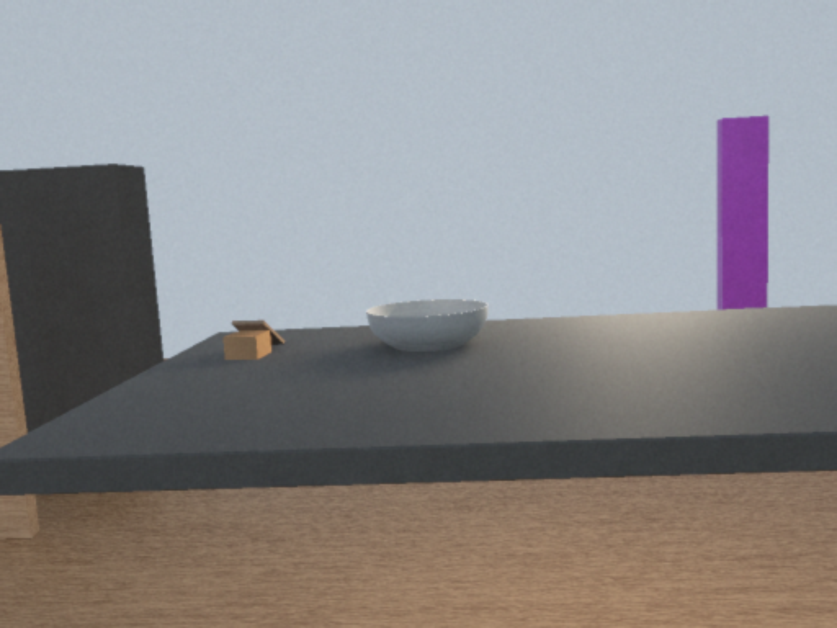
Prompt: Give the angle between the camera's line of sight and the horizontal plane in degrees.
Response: 8 deg

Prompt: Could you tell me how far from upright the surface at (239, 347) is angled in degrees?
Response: 0 deg

